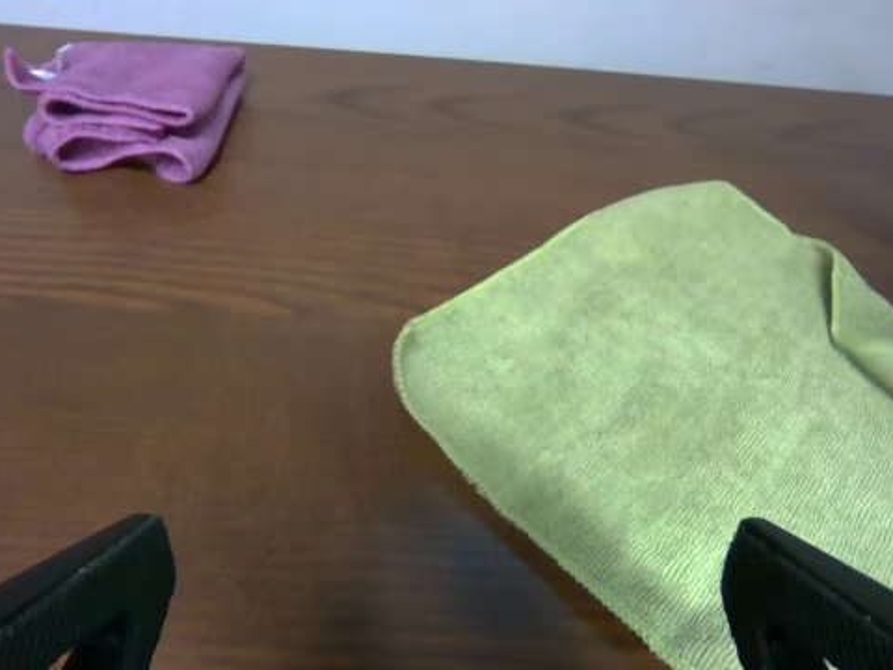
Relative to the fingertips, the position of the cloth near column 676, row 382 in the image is higher.
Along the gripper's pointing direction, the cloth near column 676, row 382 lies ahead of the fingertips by 19.4cm.
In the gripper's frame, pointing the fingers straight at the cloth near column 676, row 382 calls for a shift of 11.8cm right and 8.4cm down.
